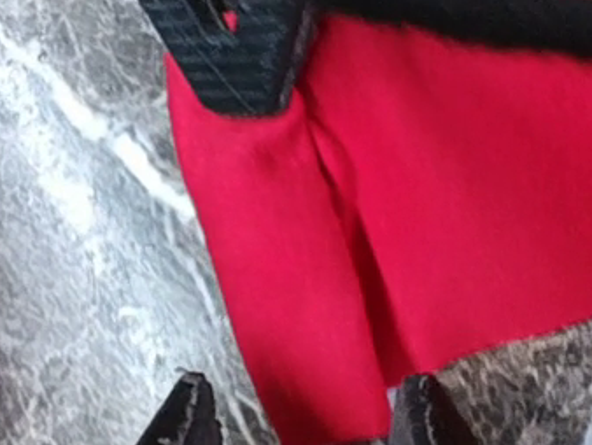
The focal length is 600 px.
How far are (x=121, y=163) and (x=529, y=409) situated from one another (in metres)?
0.103

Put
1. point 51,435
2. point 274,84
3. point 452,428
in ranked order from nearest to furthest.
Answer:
point 452,428 → point 274,84 → point 51,435

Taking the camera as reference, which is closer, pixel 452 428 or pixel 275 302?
pixel 452 428

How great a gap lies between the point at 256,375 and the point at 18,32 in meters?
0.095

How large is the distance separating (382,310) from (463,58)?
0.054 meters

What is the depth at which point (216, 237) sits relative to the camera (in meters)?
0.116

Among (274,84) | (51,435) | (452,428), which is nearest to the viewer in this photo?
(452,428)

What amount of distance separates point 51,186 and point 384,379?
8.2 cm

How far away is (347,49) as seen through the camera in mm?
118

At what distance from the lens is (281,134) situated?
0.372ft

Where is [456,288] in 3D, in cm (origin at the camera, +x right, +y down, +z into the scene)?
(3.2, 1.3, 11.8)

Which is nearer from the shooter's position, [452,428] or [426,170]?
[452,428]

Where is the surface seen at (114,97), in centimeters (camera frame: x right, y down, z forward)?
(-4.0, -2.7, 12.5)

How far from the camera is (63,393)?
0.124 metres

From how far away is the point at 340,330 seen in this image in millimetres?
112

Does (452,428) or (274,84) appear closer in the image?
(452,428)

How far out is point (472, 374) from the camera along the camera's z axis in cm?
12.1

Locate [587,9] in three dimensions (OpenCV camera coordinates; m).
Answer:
(0.066, -0.048, 0.119)

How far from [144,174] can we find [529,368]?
92 mm

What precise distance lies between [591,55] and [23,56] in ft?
0.423

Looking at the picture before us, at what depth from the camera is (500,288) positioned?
118mm

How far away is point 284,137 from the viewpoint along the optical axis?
114 millimetres

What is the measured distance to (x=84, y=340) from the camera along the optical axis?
4.88 inches
